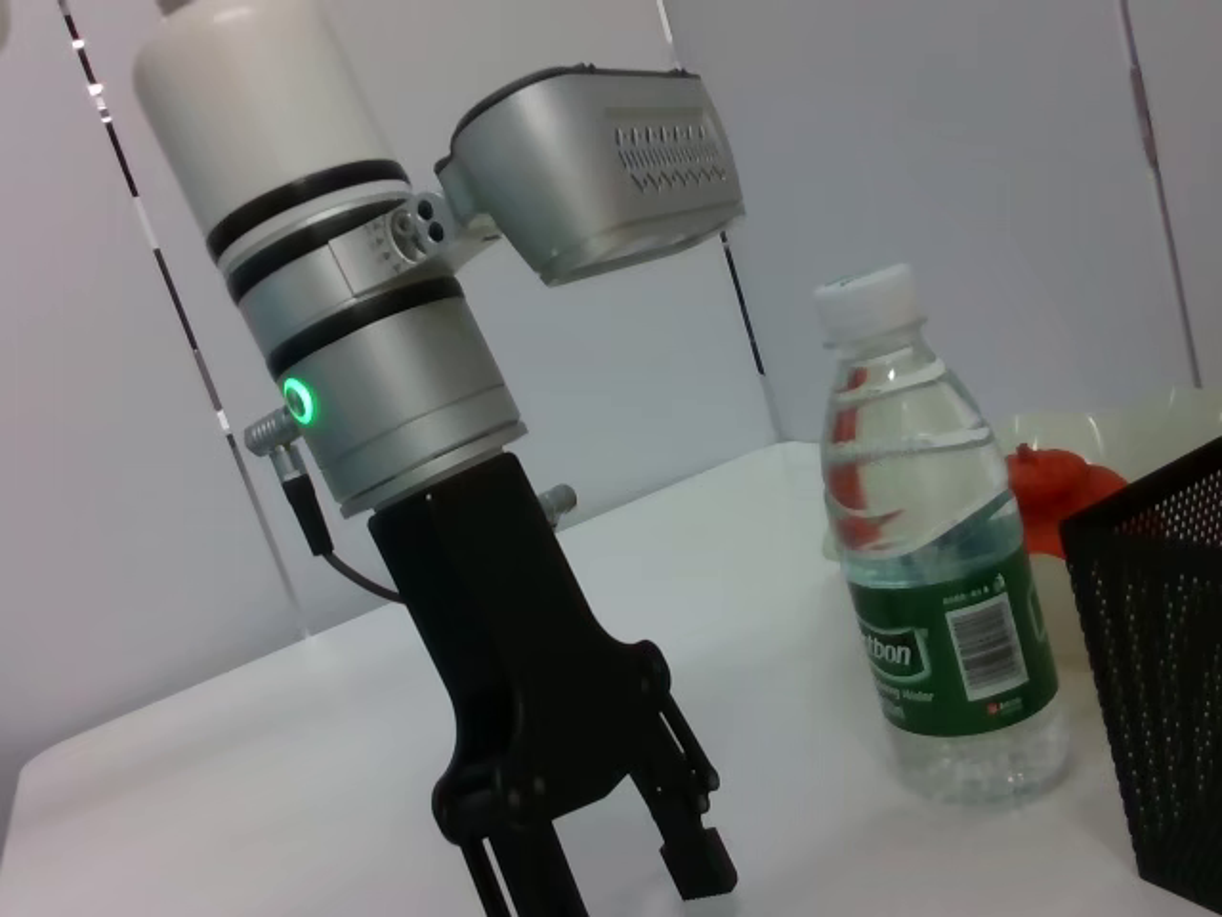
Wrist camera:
### Which would take more copies to span the length of a table: the cap located at (867,304) or the bottle located at (923,511)?
The cap

### For a close-range photo scan at the same distance, which of the cap located at (867,304) or the bottle located at (923,511) would take fewer shots to cover completely?
The cap

### Suppose a robot must pull the cap located at (867,304), not push it, so it ends up further off-centre in the image. Which side of the cap located at (867,304) should the gripper hold, left or right?
Right

### If only the left half of the picture were kept, would the bottle located at (923,511) be cropped out?
Yes

### In pixel coordinates with the origin at the top-left and y increasing downward, which has the smaller y value: the cap located at (867,304) or the bottle located at (923,511)?
The cap

